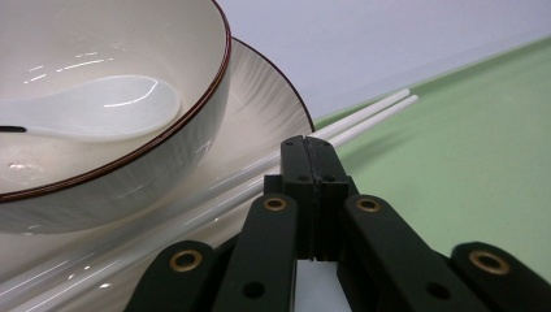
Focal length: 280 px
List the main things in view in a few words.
Bowl, spoon, plate, chopsticks, green surface, gripper
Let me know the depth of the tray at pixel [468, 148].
0.184 m
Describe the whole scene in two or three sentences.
A dark gripper with closed jaws reaches into a table setting. To the left, a bowl holding a spoon sits on a plate, with a pair of pale chopsticks lying beside it. A flat green surface and a pale background fill the right side.
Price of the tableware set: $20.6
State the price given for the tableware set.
$20.6
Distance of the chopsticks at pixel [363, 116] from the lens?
0.178 m
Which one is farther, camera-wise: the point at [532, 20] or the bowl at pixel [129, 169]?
The point at [532, 20]
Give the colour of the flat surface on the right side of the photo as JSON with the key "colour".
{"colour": "light green"}
